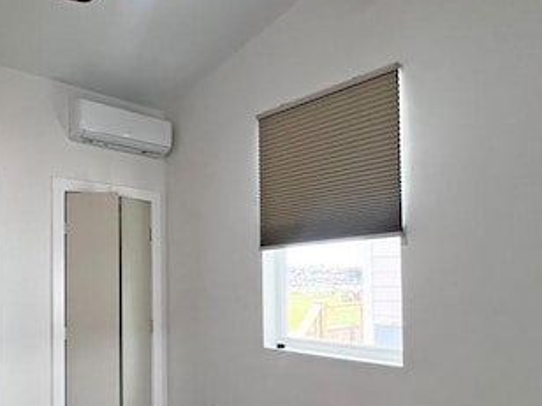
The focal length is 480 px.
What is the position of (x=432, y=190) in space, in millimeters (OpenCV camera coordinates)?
(693, -35, 2456)

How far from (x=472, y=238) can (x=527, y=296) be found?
310 millimetres

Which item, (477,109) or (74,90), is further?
(74,90)

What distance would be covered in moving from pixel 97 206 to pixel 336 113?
63.2 inches

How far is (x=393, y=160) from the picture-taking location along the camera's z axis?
8.45 ft

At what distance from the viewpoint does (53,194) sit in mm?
2968

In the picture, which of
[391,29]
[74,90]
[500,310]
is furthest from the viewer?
[74,90]

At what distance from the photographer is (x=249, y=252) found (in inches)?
123

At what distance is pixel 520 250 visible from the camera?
86.7 inches

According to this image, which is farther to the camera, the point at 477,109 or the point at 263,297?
the point at 263,297

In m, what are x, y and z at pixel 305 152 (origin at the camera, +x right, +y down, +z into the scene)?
(0.15, -0.27, 2.92)

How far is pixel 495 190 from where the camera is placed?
7.51ft

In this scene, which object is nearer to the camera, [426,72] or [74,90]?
[426,72]

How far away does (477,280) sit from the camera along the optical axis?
2.29m

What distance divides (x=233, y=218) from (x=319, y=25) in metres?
1.22

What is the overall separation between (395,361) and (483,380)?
1.35 feet

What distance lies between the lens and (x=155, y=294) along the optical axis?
3496 mm

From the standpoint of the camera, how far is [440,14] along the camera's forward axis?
253 centimetres

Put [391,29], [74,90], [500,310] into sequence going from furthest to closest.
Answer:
[74,90] > [391,29] > [500,310]

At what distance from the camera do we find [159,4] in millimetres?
2788

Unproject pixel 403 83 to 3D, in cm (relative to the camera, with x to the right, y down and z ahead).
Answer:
(59, -55, 261)

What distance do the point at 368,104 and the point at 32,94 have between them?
6.65 ft

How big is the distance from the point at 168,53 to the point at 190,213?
1.09 metres
